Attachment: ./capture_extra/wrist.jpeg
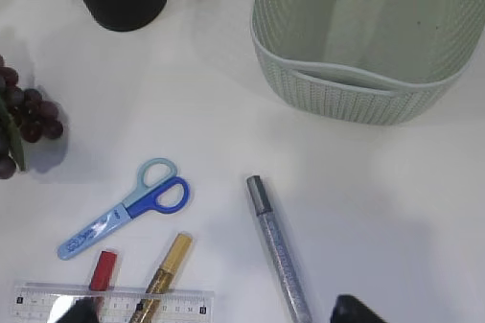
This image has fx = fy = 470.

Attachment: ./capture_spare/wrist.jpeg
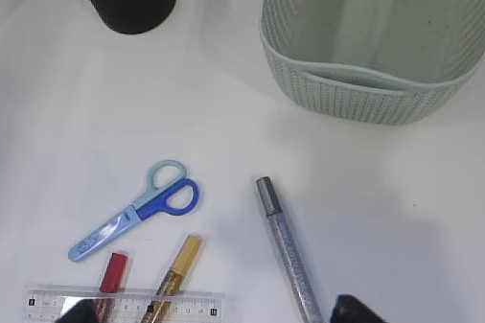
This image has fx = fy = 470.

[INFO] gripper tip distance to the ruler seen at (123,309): 26.8 cm.
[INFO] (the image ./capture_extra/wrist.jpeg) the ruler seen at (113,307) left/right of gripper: Left.
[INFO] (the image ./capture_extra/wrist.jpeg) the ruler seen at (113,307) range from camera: 37.3 cm.
